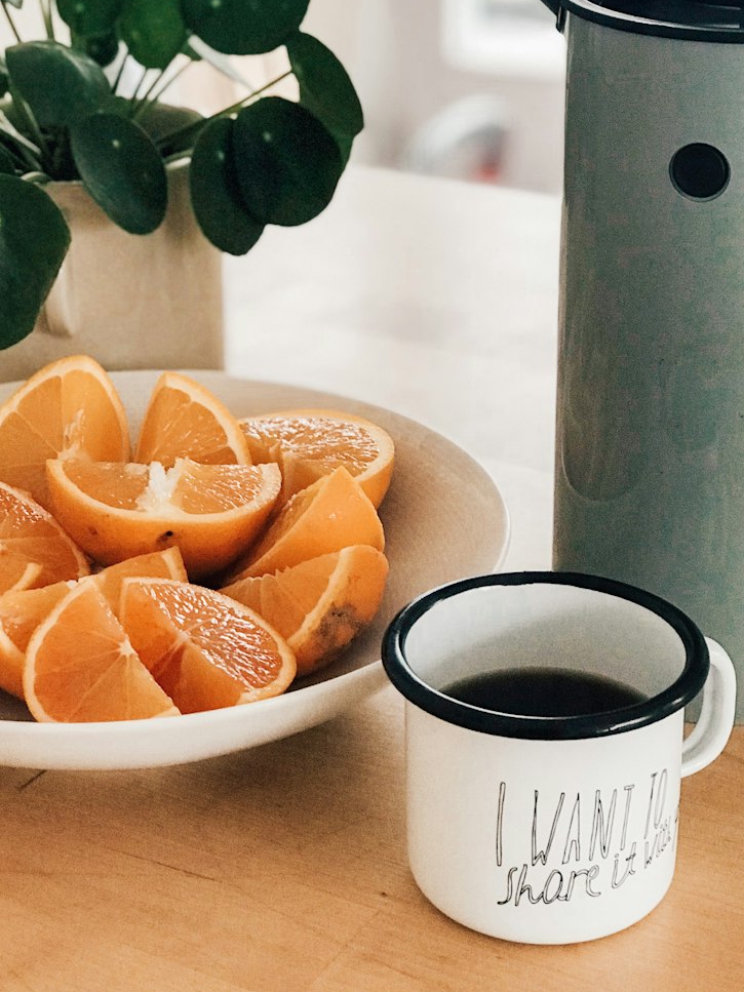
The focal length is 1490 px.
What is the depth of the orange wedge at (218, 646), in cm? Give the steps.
Endpoints: (132, 647), (288, 647)
Real size: about 6.4 cm
Size in the image = 288 - 132 = 156 px
Depth = focal length * real size / size in the image = 1490 * 6.4 / 156 = 61.1 cm
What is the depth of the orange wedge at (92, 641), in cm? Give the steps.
Endpoints: (24, 698), (171, 699)
Real size: about 5.8 cm
Size in the image = sqrt((171 - 24)^2 + (699 - 698)^2) = 147 px
Depth = focal length * real size / size in the image = 1490 * 5.8 / 147 = 58.8 cm
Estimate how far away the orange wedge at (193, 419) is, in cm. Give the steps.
Endpoints: (135, 457), (251, 457)
Real size: about 5.9 cm
Size in the image = 251 - 135 = 116 px
Depth = focal length * real size / size in the image = 1490 * 5.9 / 116 = 75.8 cm
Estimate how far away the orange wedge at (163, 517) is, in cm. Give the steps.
Endpoints: (46, 482), (278, 498)
Real size: about 10.8 cm
Size in the image = sqrt((278 - 46)^2 + (498 - 482)^2) = 233 px
Depth = focal length * real size / size in the image = 1490 * 10.8 / 233 = 69.1 cm
